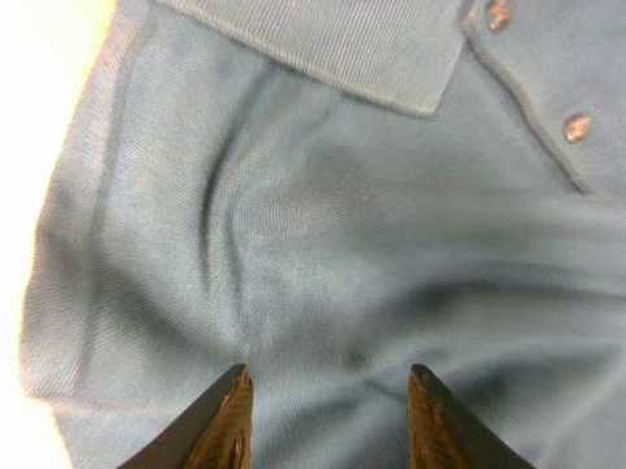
Of the two, point (21, 422) and point (455, 77), which one is farther back?
Looks like point (455, 77).
Distance of point (304, 227) from the lens?
Its depth is about 165 mm.
What distance is point (382, 31) from the camera at?
Roughly 169 mm from the viewpoint.
What is the distance between the camera and point (417, 170)?
It's roughly 174 mm from the lens.
i need the depth for point (71, 401)
Estimated at 150 mm.
Find the distance between point (330, 421) and the camera.
I'd say 170 mm.
